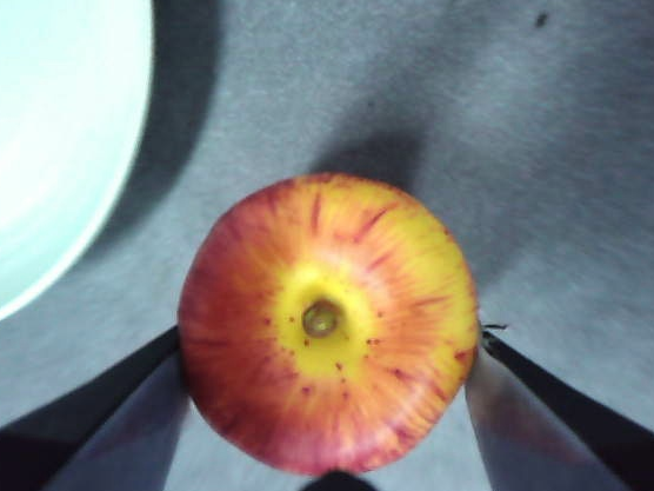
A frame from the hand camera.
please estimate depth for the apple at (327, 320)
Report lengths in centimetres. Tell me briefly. It's roughly 11.3 centimetres from the lens.
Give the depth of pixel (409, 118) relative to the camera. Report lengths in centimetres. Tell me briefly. The camera is 16.8 centimetres from pixel (409, 118).
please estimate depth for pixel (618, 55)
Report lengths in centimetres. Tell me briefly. Pixel (618, 55) sits about 16.1 centimetres away.
